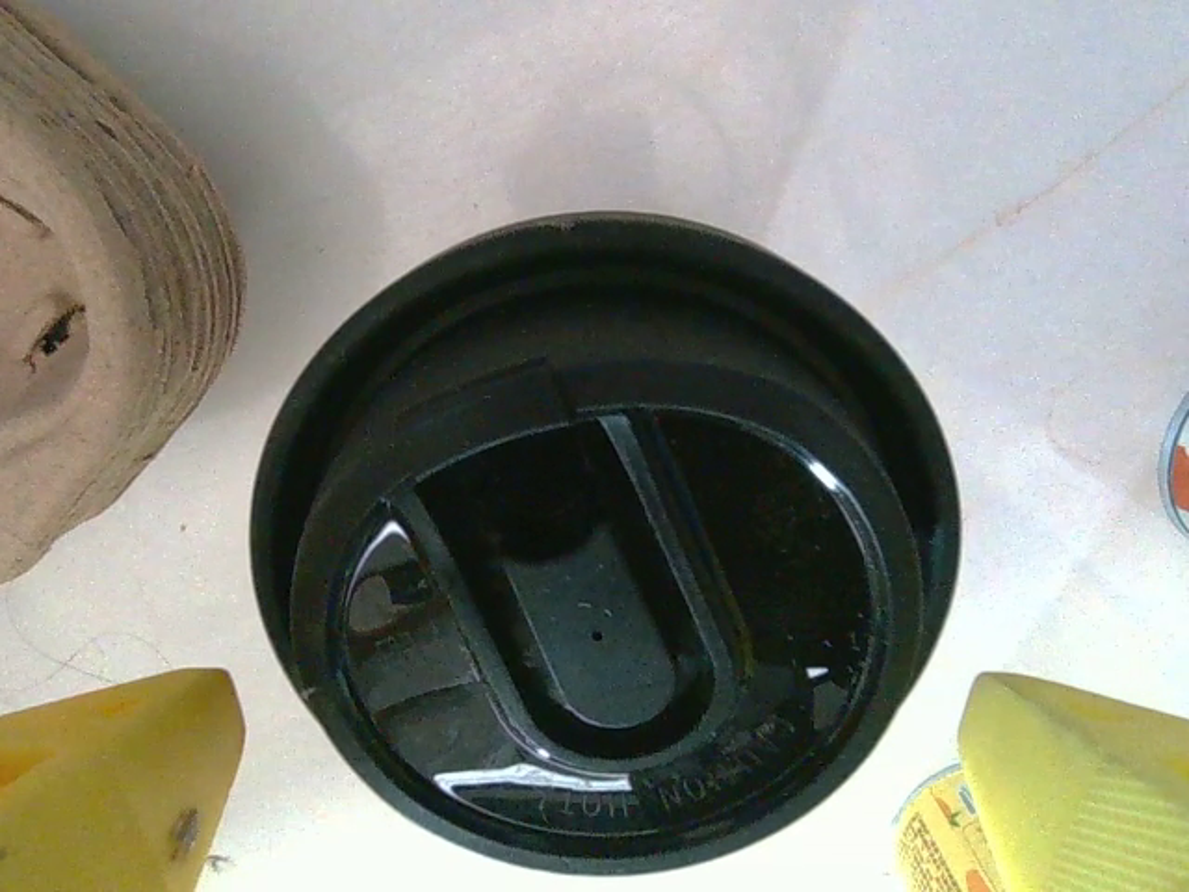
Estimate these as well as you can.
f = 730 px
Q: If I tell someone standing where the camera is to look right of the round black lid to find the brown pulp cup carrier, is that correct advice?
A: No.
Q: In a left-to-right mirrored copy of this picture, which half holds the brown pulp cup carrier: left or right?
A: Right.
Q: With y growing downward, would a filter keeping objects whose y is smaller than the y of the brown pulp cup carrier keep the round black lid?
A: No.
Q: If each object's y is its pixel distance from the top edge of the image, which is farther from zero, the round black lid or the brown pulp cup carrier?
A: The round black lid.
